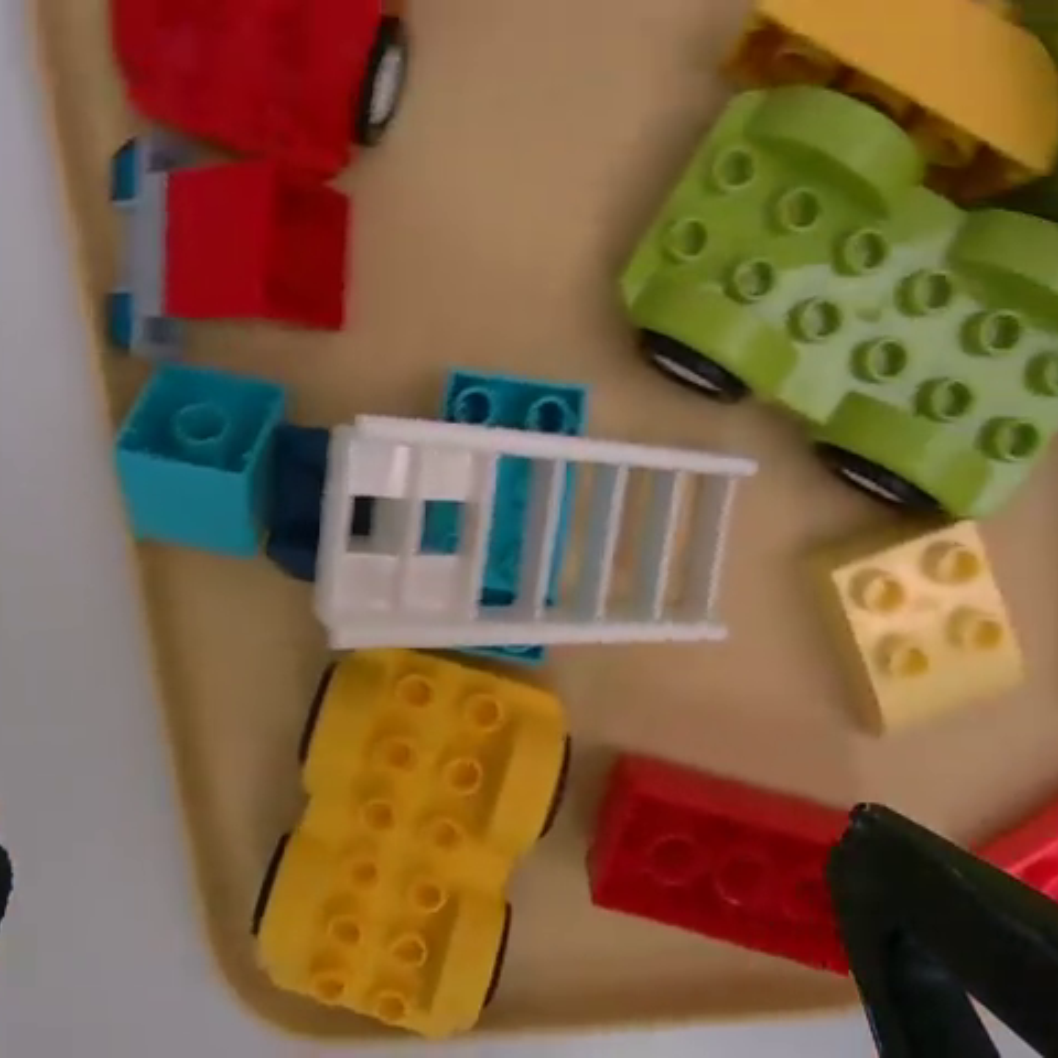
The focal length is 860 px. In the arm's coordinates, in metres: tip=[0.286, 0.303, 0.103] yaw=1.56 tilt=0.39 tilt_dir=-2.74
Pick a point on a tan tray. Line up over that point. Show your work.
Tan tray: pixel (549, 126)
Spot straight below the gripper: (481, 662)
Gap right in the picture ≈ 0.014 m
Gap up in the picture ≈ 0.121 m
Picture right, in the arm's axes = (cos(yaw), sin(yaw)) = (cos(1.56), sin(1.56)) = (0.011, 1.000)
Picture up, in the arm's axes = (-sin(yaw), cos(yaw)) = (-1.000, 0.011)
Move = gap right * picture right + gap up * picture up = 0.014 * (0.011, 1.000) + 0.121 * (-1.000, 0.011) = (-0.121, 0.015) m
New position = tip + move = (0.286, 0.303) + (-0.121, 0.015) = (0.165, 0.318) m
Length of the move = sqrt((-0.121)^2 + 0.015^2) = 0.122 m
Lined up already (within 0.02 m)? 0.122 >= 0.02, so no
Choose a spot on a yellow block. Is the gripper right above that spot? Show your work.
Yellow block: pixel (915, 611)
Spot straight below the gripper: (481, 662)
Gap right in the picture ≈ 0.096 m
Gap up in the picture ≈ 0.007 m
Picture right, in the arm's axes = (cos(yaw), sin(yaw)) = (cos(1.56), sin(1.56)) = (0.011, 1.000)
Picture up, in the arm's axes = (-sin(yaw), cos(yaw)) = (-1.000, 0.011)
Move = gap right * picture right + gap up * picture up = 0.096 * (0.011, 1.000) + 0.007 * (-1.000, 0.011) = (-0.006, 0.096) m
New position = tip + move = (0.286, 0.303) + (-0.006, 0.096) = (0.280, 0.399) m
Length of the move = sqrt((-0.006)^2 + 0.096^2) = 0.096 m
Lined up (within 0.02 m)? 0.096 >= 0.02, so no
